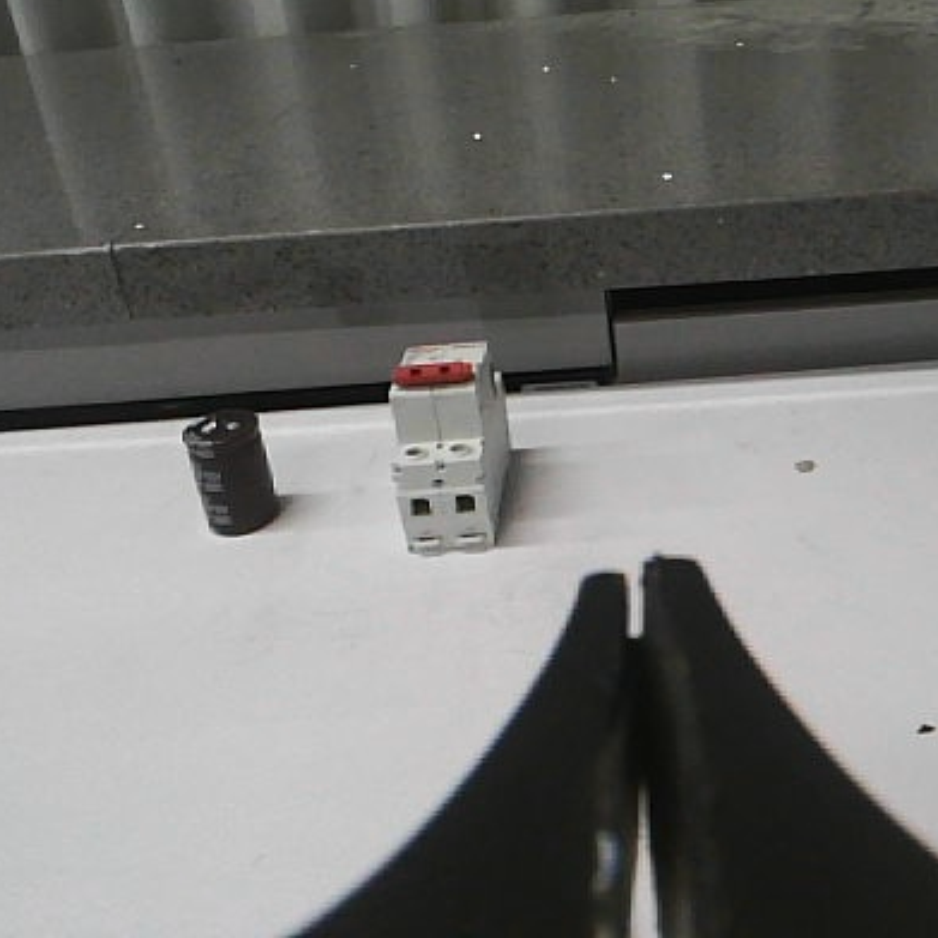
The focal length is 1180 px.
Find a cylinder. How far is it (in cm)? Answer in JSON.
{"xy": [224, 445], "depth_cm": 48.3}
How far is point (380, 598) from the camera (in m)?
0.451
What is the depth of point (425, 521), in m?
0.468
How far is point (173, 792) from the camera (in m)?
0.370
